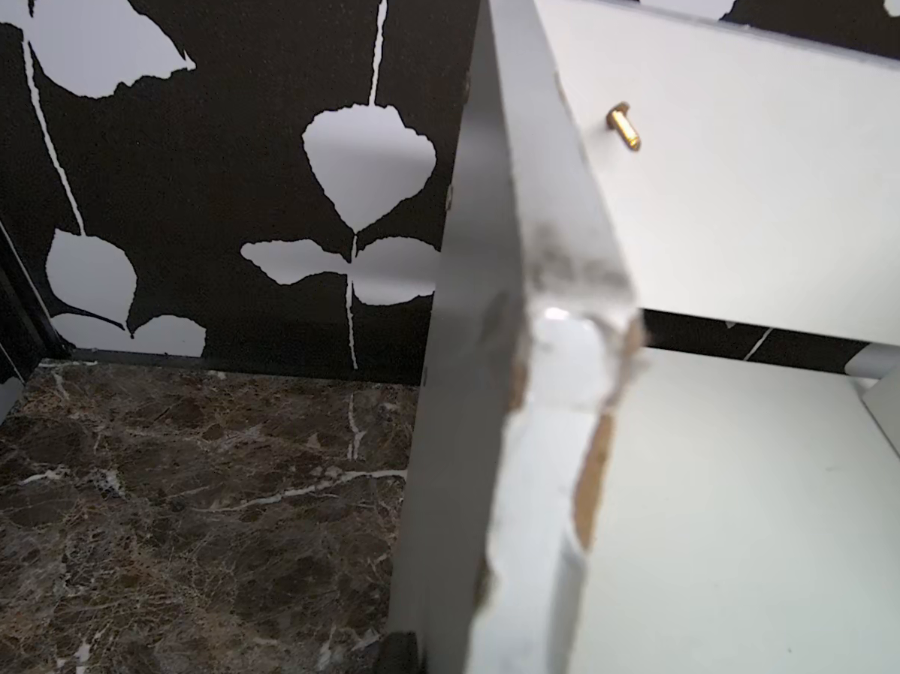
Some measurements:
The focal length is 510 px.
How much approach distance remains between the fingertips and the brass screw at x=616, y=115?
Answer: 8.8 centimeters.
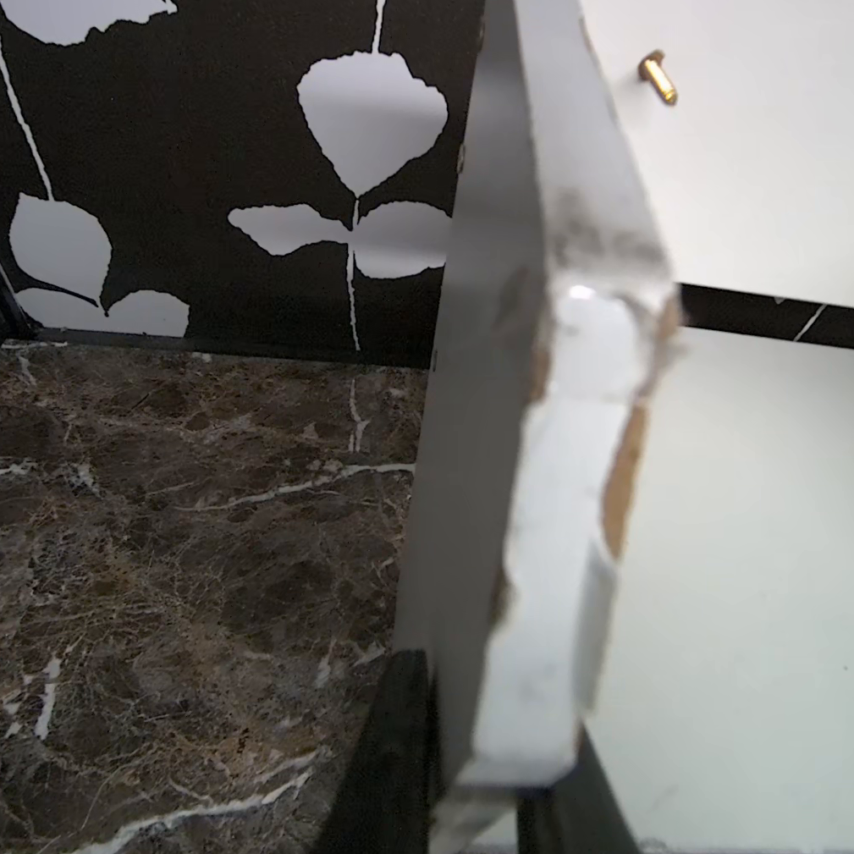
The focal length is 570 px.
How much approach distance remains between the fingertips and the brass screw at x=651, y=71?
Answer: 8.8 centimeters.
